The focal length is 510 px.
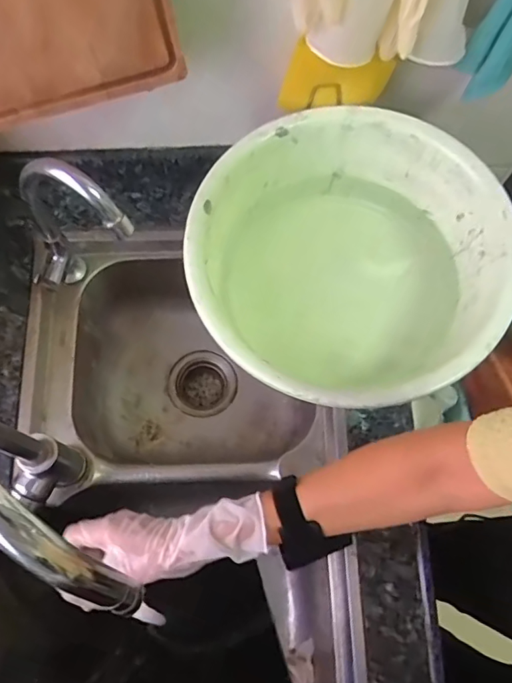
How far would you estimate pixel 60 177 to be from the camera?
444 millimetres

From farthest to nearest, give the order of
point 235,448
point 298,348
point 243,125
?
point 235,448 > point 243,125 > point 298,348

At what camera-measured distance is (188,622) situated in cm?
58.3

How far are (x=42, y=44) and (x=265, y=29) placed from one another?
0.23 m

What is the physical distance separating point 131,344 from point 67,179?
1.224ft

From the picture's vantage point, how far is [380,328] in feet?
2.05

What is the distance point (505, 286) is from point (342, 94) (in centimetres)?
27.1

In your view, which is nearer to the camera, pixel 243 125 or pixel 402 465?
pixel 402 465

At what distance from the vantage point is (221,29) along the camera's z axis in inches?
22.51

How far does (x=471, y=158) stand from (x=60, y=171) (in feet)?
1.38

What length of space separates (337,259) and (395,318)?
0.11 metres

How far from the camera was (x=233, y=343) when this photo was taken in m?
0.50

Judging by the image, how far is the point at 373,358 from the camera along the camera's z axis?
0.61 metres

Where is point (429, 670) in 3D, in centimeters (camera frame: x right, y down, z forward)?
(18.3, 34.9, 51.2)

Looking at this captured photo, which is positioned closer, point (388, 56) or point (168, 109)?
point (388, 56)

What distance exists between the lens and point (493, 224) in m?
0.55

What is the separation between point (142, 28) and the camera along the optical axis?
459 millimetres

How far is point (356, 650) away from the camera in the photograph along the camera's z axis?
1.699 feet

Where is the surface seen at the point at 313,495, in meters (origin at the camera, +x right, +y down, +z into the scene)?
(0.048, 0.132, 0.420)

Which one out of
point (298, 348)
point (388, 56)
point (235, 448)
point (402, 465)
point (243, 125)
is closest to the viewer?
point (402, 465)

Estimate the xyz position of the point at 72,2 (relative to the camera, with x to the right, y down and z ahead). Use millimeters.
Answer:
(-149, -269, 428)

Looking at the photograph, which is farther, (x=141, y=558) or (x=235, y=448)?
(x=235, y=448)

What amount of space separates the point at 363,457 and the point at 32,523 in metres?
0.26
